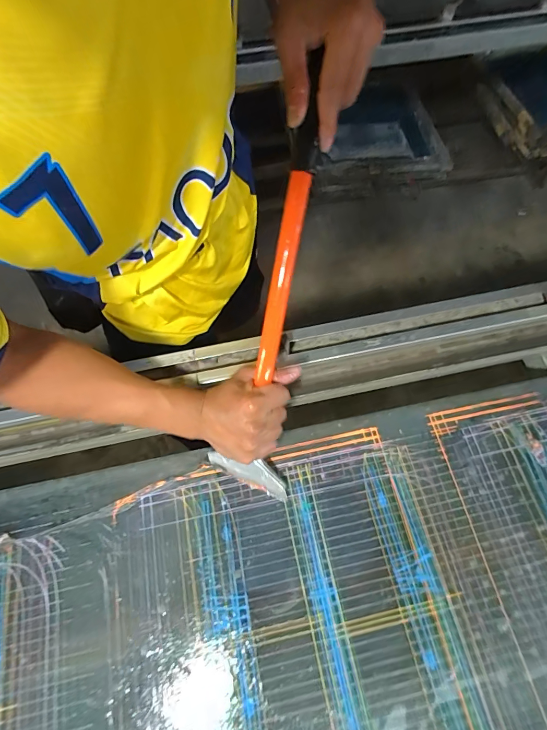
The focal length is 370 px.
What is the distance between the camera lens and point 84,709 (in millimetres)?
357

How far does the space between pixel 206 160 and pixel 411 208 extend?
1550 mm

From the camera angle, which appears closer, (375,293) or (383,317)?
(383,317)

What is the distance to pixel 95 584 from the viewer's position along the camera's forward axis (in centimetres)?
40.0

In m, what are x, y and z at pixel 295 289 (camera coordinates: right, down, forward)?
(0.089, -0.306, 1.497)

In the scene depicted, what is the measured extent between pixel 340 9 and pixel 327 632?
54.3cm

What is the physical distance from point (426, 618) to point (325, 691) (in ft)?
0.41

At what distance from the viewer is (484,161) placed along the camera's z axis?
1.69m

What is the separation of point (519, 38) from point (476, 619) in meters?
1.84

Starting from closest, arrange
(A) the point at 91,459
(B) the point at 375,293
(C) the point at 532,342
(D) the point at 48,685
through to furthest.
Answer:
(D) the point at 48,685, (C) the point at 532,342, (A) the point at 91,459, (B) the point at 375,293

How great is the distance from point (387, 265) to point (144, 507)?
1478mm

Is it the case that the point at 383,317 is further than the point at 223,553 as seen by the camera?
Yes

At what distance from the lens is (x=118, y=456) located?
1.24 m

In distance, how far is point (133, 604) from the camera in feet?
1.29

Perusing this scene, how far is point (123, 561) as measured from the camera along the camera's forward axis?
40.9cm

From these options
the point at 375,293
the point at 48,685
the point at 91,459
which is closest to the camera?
the point at 48,685

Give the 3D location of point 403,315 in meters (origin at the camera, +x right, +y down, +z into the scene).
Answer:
(0.172, -0.066, 0.492)

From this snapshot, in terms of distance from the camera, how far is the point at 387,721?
351mm

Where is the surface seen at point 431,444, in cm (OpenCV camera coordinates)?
(19.5, 9.8, 45.9)

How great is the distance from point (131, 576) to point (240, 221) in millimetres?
471

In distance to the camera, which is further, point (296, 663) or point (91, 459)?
point (91, 459)

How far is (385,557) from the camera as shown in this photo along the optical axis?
407mm

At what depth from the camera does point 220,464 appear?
1.453 feet
